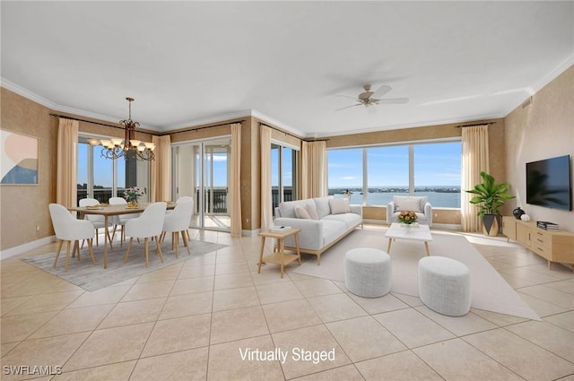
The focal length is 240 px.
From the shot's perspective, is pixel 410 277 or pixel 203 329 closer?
pixel 203 329

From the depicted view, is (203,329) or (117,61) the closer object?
(203,329)

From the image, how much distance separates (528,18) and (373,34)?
1423mm

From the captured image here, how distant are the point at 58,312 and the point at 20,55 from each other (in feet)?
10.2

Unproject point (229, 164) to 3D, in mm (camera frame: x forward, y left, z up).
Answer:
(6500, 1571, 706)

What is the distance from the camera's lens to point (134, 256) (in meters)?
3.83

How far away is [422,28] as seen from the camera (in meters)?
2.45

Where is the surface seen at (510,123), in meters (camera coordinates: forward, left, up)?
(5.07, -4.74, 1.43)

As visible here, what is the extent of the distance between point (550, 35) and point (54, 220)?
20.7ft

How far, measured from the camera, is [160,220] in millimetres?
3555

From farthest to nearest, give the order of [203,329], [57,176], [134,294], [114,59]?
[57,176] → [114,59] → [134,294] → [203,329]

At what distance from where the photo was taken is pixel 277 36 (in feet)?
8.48

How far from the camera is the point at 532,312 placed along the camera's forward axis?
2.11 metres

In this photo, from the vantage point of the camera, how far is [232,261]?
3.64 meters

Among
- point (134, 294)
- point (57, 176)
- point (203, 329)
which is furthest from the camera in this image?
point (57, 176)

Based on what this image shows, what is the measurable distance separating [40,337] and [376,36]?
13.3 feet

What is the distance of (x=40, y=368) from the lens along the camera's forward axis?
152cm

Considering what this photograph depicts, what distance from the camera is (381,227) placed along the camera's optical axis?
6457mm

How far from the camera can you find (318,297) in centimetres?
246

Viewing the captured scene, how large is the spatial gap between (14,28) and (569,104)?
655 cm

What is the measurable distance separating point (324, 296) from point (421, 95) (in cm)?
393

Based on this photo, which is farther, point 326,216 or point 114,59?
point 326,216

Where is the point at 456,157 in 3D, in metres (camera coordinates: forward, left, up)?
(6.48, -4.60, 0.90)
